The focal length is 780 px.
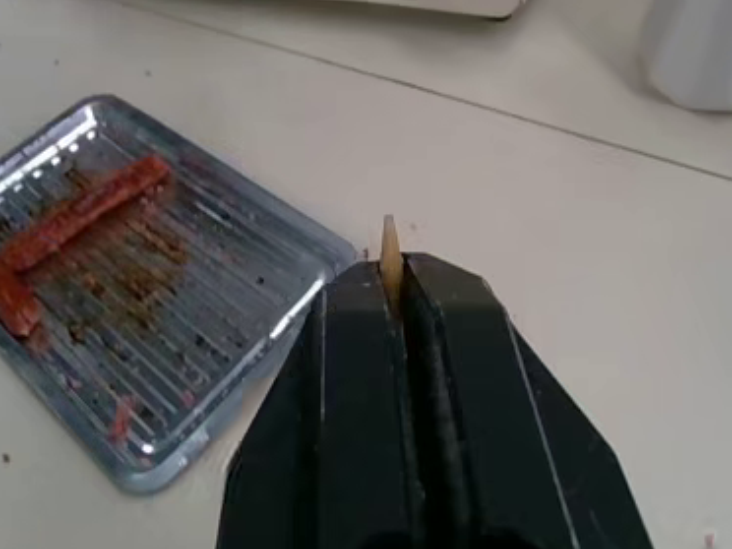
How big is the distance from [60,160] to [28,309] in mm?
113

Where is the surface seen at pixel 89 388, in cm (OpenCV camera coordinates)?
(-12.2, 5.0, 34.6)

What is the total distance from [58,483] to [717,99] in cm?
36.6

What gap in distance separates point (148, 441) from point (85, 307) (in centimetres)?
8.4

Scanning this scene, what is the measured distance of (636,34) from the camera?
1.487ft

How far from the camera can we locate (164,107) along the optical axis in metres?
0.473

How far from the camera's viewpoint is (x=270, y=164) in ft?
1.406

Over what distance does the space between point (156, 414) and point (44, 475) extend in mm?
53

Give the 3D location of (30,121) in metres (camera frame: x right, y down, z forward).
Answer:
(-0.213, -0.097, 0.485)

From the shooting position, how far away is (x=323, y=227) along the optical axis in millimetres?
385

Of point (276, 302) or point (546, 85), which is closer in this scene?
point (276, 302)

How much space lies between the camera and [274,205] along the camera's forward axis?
1.298 ft

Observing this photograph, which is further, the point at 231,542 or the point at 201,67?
the point at 201,67

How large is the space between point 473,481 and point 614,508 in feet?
0.038

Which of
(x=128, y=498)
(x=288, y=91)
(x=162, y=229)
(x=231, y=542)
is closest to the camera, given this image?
(x=231, y=542)

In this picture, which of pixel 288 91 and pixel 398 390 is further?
pixel 288 91

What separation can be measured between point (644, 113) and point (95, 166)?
0.303 m

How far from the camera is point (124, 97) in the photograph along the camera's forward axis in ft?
1.587

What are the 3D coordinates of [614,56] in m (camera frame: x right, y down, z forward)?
(0.144, -0.127, 0.445)

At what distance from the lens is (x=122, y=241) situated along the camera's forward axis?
39.7cm

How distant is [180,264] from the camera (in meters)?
0.383

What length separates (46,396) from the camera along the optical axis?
345mm

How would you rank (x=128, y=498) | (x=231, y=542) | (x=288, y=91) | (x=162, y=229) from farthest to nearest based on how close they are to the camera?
(x=288, y=91) → (x=162, y=229) → (x=128, y=498) → (x=231, y=542)
